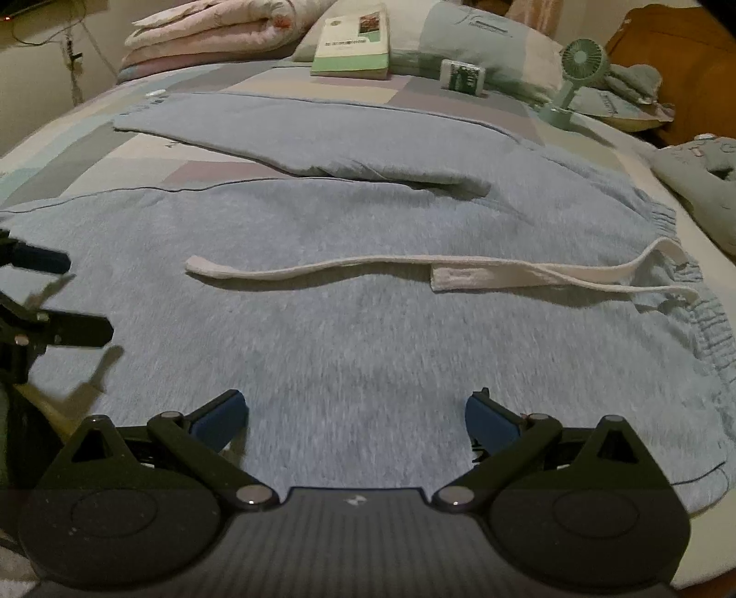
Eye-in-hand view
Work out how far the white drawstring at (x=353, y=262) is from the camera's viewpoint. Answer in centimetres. Looks like 20.5 centimetres.
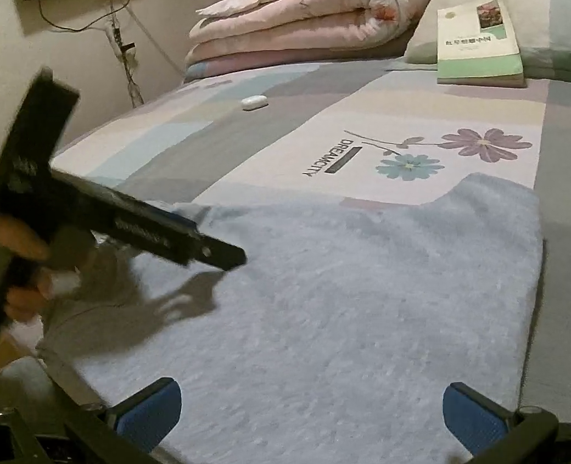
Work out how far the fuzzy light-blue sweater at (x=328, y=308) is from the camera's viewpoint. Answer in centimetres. Looks like 24.5 centimetres.
